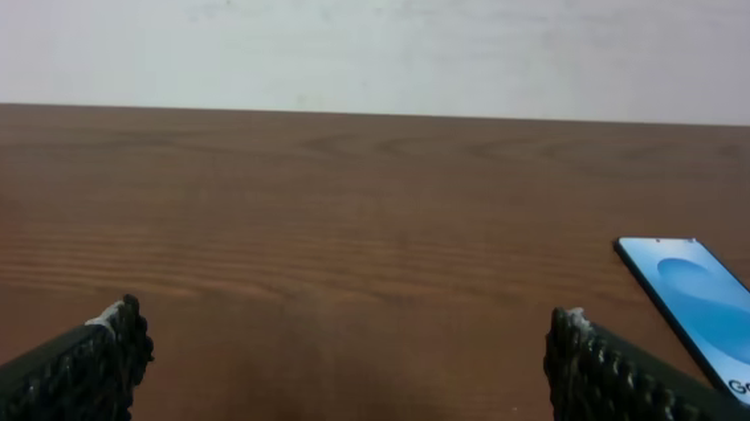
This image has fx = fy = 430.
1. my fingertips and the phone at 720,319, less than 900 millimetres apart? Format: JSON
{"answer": true}
